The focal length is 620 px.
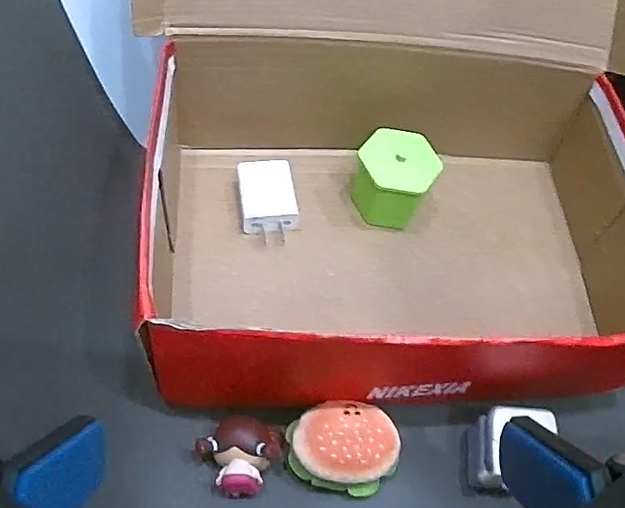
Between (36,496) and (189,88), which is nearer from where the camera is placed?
(36,496)

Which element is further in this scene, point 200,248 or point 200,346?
point 200,248

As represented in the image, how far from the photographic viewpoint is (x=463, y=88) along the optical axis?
0.407 m

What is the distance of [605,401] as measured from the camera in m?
0.389

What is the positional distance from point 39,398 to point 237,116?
0.230m

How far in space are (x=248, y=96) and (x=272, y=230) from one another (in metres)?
0.093

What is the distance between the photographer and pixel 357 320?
0.399 metres

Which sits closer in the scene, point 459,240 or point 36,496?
point 36,496

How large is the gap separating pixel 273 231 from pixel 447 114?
14.9cm

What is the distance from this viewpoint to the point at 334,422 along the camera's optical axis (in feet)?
1.102

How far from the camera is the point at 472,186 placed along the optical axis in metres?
0.459

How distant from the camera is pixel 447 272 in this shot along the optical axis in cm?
42.3

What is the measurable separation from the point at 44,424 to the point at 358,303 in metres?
0.211

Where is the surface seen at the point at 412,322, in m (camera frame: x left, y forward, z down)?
(-0.066, 0.403, 0.045)

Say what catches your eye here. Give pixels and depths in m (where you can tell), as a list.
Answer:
- open red shoebox [421,365]
- green hexagonal block [396,178]: 0.401 m
- white boxy toy [487,449]
- white charger [267,198]
- burger toy [343,446]: 0.329 m

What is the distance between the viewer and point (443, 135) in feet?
1.471

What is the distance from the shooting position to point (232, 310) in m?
0.389

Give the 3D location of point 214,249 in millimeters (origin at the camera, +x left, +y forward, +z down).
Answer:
(65, 410, -3)
